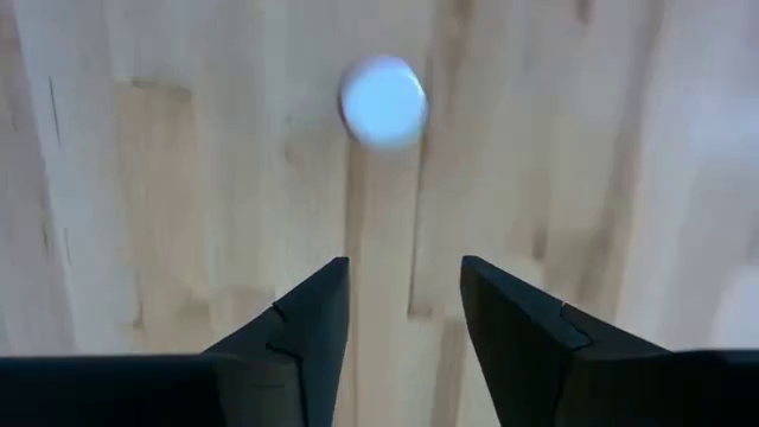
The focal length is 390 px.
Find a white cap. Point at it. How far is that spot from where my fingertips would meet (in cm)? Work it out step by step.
Where the fingertips would meet: pixel (414, 277), depth ≈ 10.9 cm
White cap: pixel (382, 101), depth ≈ 12.7 cm
Forward = object depth − fingertip depth = 12.7 − 10.9 = 1.8 cm
Right of the fingertips ≈ -0.9 cm
Down from the fingertips ≈ -5.5 cm
Distance = √(forward² + right² + down²) = √(1.8² + (-0.9)² + (-5.5)²) = 5.9 cm
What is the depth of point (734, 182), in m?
0.242
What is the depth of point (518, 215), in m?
0.244
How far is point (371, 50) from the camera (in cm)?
21.5
